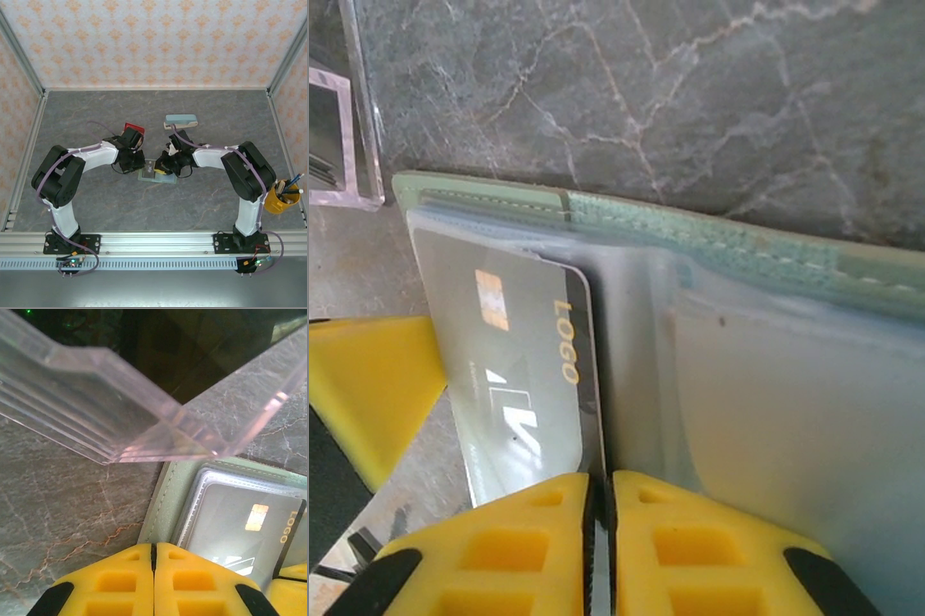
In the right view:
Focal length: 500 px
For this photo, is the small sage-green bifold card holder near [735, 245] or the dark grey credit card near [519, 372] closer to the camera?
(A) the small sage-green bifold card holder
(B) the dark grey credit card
(A) the small sage-green bifold card holder
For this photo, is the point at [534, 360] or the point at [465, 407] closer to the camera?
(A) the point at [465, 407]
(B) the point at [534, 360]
(B) the point at [534, 360]
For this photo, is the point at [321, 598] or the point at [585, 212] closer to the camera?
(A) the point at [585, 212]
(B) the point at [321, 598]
(A) the point at [585, 212]
